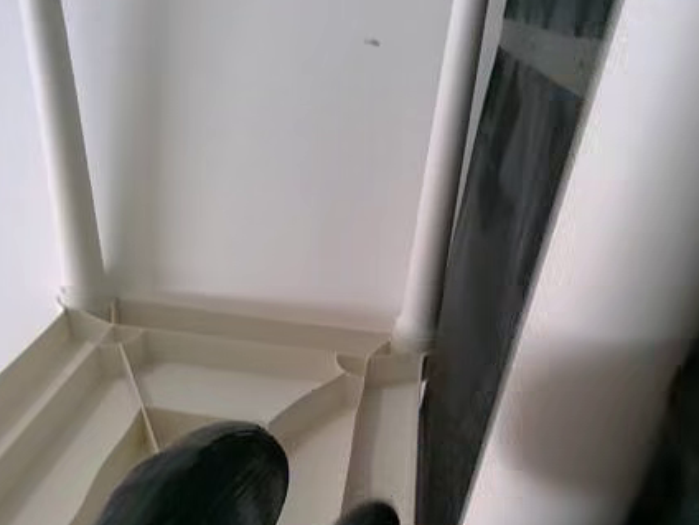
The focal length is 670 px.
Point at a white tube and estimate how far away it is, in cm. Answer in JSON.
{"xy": [84, 291], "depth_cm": 64.2}
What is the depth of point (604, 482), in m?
0.105
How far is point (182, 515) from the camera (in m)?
0.069
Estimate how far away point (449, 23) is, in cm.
55.8
